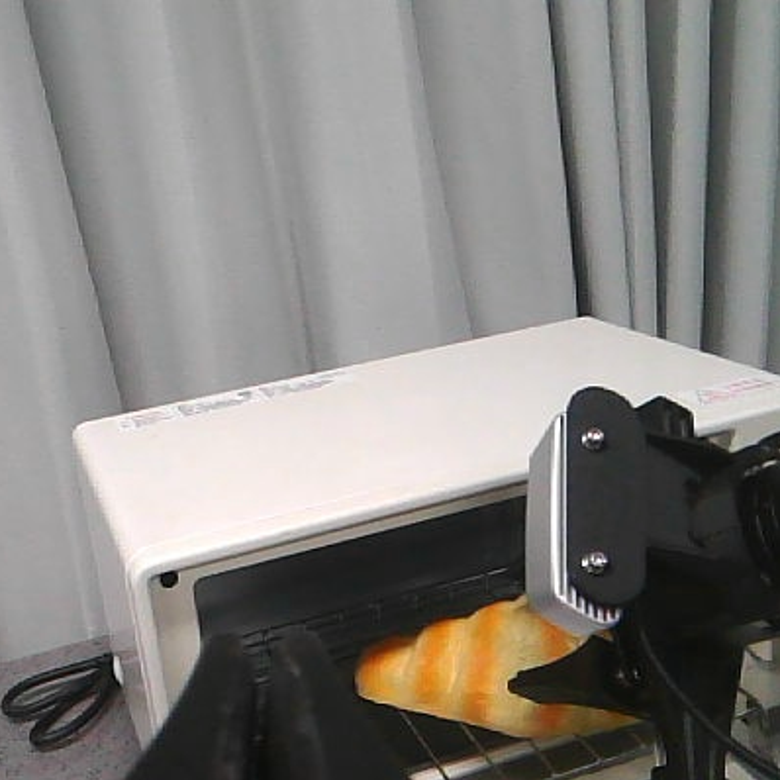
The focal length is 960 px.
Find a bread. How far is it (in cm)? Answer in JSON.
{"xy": [451, 669], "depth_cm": 45.5}
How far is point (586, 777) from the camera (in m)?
0.475
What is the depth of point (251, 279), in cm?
71.1
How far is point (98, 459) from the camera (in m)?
0.509
